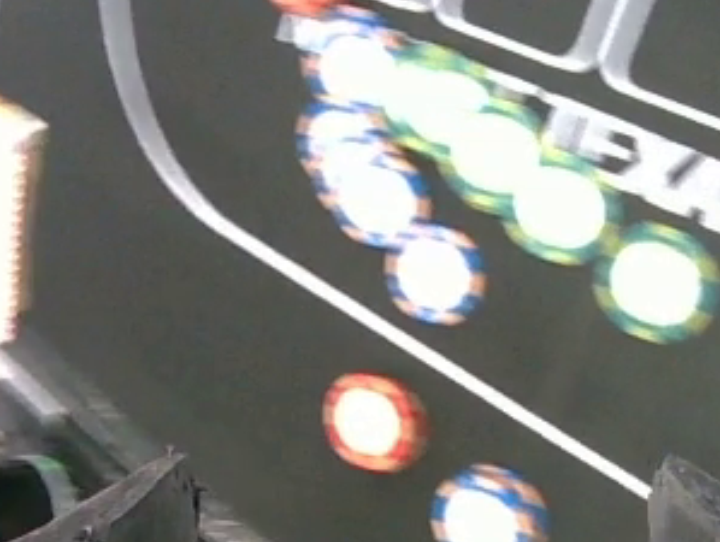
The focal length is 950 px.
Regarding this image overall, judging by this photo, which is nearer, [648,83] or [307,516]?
[648,83]

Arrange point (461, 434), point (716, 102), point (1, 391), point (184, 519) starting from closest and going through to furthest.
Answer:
point (184, 519), point (716, 102), point (461, 434), point (1, 391)

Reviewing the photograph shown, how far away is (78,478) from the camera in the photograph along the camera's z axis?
55.5 centimetres

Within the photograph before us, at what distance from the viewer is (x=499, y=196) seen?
1.169 feet

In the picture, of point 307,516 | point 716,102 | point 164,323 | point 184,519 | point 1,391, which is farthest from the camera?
point 1,391

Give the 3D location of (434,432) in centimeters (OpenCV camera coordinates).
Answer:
(3.1, 6.7, 38.8)

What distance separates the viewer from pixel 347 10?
410mm

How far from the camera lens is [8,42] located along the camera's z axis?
0.591m

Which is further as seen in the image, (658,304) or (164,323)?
(164,323)

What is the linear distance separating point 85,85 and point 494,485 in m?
0.330

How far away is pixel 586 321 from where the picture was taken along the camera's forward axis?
0.342 m

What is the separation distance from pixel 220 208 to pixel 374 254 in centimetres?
10.1

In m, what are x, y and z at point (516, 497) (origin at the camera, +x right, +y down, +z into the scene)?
(0.060, 0.086, 0.352)

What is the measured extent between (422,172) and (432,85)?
36mm

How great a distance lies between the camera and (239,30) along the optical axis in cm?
45.9

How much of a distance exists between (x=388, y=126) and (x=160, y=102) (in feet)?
0.528

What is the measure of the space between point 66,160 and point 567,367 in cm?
33.6

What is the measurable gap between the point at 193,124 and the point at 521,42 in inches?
7.42

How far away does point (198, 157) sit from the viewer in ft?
1.579

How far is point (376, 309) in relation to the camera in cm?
40.8

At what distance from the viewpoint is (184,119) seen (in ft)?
1.598

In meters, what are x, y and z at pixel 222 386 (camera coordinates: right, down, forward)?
(-0.068, 0.058, 0.474)

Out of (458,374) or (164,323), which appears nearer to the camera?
(458,374)
